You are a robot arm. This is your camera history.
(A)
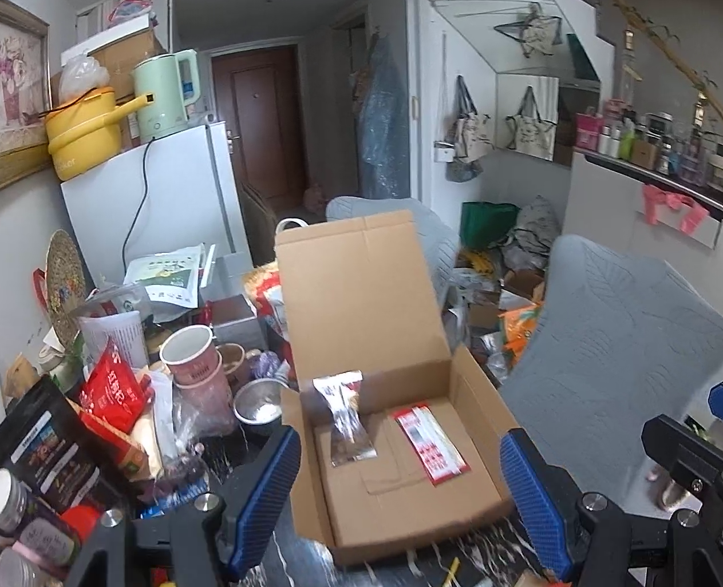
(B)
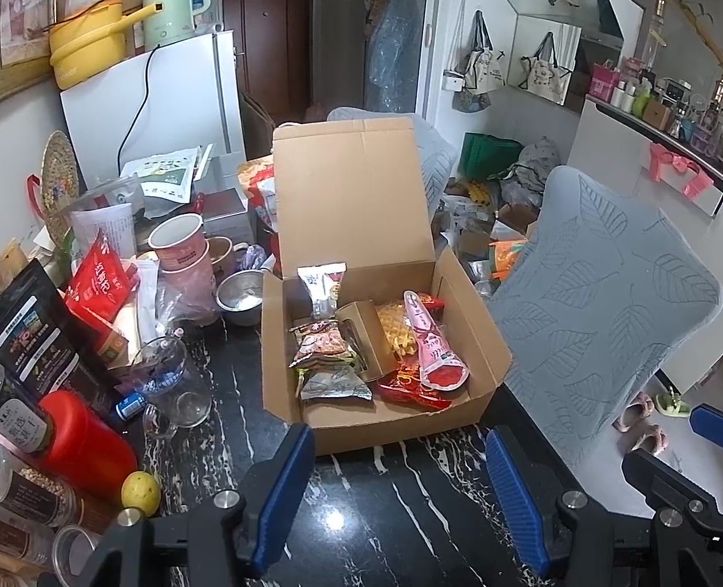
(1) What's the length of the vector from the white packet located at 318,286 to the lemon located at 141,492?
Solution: 0.360m
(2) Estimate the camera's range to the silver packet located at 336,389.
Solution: 0.429m
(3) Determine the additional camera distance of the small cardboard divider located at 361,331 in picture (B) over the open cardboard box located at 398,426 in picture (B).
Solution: 0.077m
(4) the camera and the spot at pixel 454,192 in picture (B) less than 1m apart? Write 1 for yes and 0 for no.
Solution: 0
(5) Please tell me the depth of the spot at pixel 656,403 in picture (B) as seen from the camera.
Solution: 1.108m
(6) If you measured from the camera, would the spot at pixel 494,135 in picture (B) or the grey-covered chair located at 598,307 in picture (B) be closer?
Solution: The grey-covered chair located at 598,307 in picture (B)
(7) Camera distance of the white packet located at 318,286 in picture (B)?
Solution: 0.484m
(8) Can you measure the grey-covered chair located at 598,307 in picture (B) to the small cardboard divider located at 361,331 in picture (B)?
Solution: 0.486m
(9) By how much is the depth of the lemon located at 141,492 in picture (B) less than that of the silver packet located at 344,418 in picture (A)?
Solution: 0.141m
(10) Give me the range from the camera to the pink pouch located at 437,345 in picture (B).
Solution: 0.449m
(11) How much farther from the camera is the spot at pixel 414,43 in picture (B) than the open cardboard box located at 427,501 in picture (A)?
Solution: 1.180m
